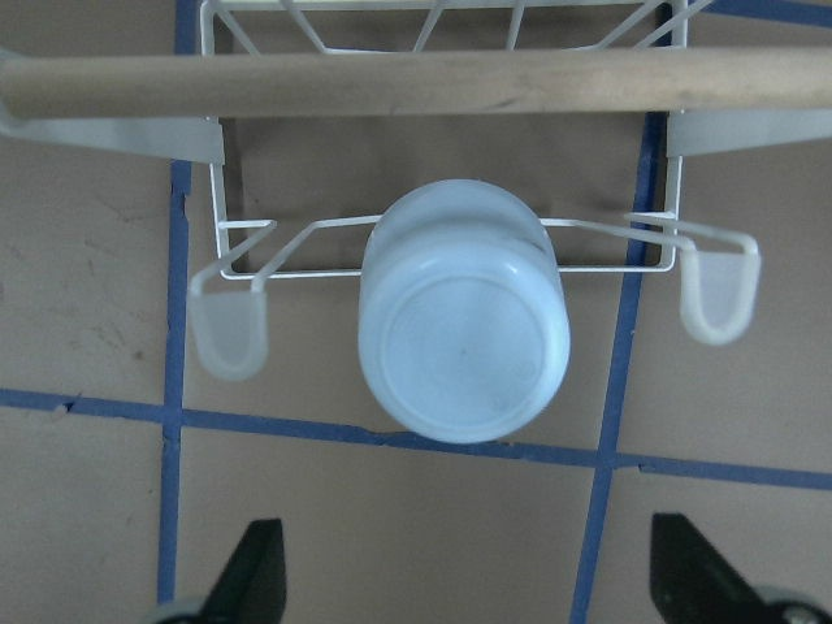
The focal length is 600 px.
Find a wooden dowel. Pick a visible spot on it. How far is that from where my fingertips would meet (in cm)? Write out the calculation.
Where the fingertips would meet: at (463, 529), depth ~ 16.0 cm
Wooden dowel: at (536, 81), depth ~ 13.2 cm
Forward = object depth - fingertip depth = 13.2 - 16.0 = -2.8 cm
Right of the fingertips ~ 1.4 cm
Down from the fingertips ~ -10.8 cm
Total distance = sqrt(forward**2 + right**2 + down**2) = sqrt((-2.8)**2 + 1.4**2 + (-10.8)**2) = 11.2 cm
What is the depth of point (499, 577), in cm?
34.7
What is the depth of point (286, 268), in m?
0.31
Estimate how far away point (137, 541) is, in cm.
34.4
